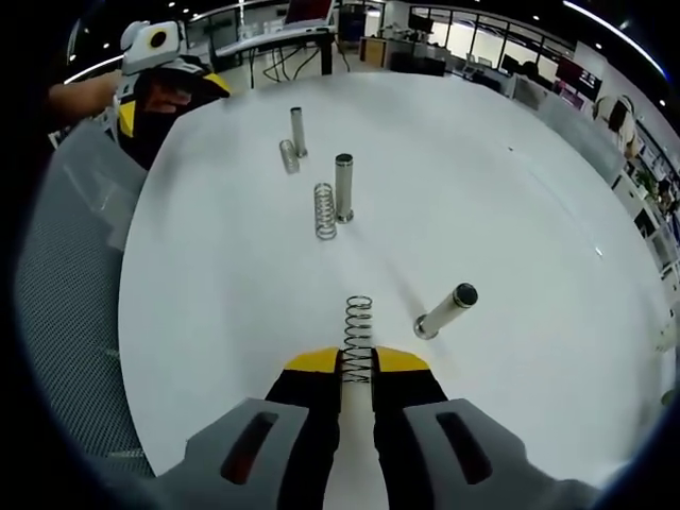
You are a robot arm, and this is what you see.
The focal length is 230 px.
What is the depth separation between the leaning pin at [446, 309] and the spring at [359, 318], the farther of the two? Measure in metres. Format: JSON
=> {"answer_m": 0.040}
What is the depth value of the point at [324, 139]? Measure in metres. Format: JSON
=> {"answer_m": 0.264}
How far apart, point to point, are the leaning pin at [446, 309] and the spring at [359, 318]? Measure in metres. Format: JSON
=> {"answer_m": 0.059}
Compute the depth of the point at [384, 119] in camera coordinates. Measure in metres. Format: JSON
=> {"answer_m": 0.310}
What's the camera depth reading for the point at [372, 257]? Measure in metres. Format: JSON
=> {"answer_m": 0.166}
